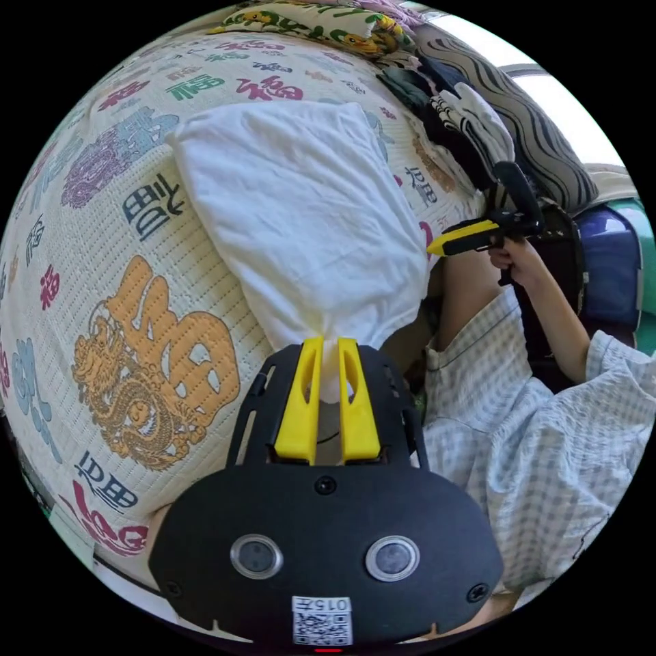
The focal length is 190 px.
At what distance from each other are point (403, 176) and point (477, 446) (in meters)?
0.45

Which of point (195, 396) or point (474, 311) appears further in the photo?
point (474, 311)

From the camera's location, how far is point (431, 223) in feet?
1.00

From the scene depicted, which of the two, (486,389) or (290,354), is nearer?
(290,354)

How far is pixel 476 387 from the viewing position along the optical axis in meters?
0.25

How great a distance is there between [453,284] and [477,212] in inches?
17.38

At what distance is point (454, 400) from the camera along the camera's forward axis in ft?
0.87

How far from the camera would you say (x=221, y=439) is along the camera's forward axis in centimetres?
15.9

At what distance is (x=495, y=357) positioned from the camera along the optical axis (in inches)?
10.03

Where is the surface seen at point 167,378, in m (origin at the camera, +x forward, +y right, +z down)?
(0.135, -0.152, 0.041)

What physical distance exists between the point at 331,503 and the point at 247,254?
0.17 meters

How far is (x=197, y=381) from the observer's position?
0.15 metres

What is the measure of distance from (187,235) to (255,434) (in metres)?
0.19

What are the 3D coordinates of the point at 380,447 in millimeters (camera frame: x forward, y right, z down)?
(61, 18, 41)

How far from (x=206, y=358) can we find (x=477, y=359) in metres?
0.39

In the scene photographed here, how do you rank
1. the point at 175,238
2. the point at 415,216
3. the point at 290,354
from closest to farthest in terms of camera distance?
the point at 290,354 < the point at 175,238 < the point at 415,216

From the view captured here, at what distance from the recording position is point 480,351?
275 mm

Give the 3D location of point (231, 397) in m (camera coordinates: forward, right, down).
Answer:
(0.164, -0.096, 0.061)

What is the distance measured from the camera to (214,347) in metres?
0.16

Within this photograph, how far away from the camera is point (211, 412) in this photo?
15.5 centimetres

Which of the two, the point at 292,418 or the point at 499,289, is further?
the point at 499,289

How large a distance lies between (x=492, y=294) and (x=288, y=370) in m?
0.42

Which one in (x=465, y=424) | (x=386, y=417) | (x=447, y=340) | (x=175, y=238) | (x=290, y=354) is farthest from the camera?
(x=447, y=340)
